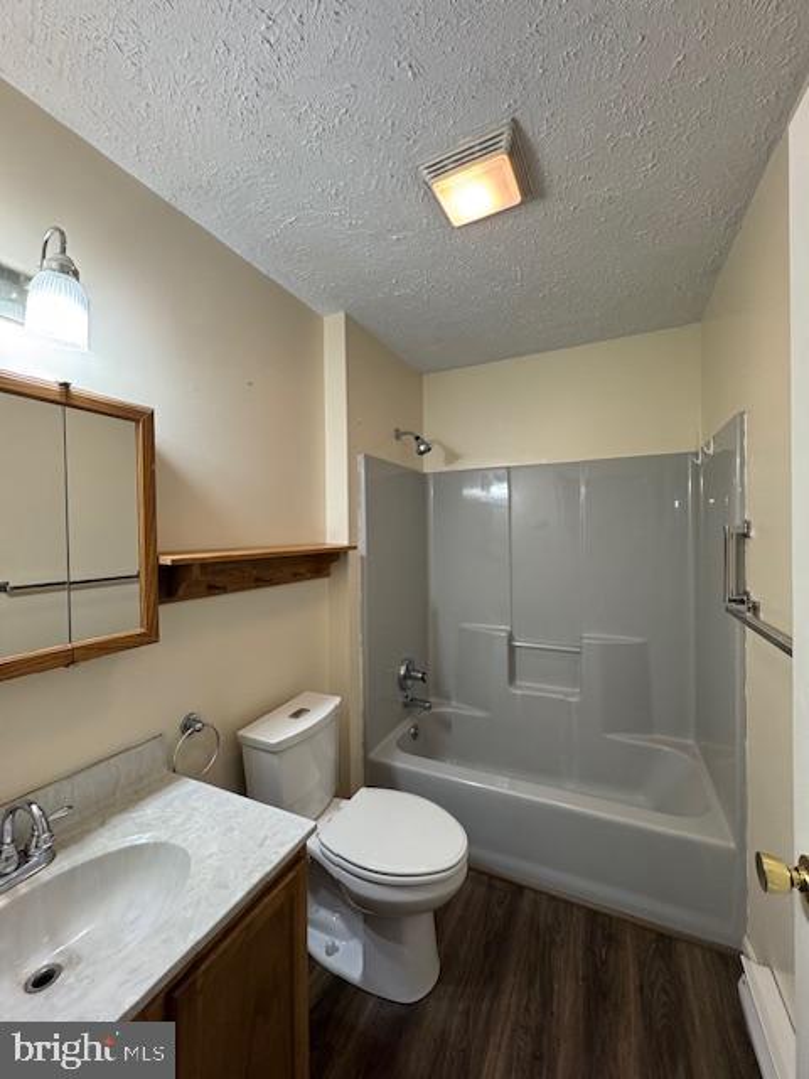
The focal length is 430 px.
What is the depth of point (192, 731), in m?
1.302
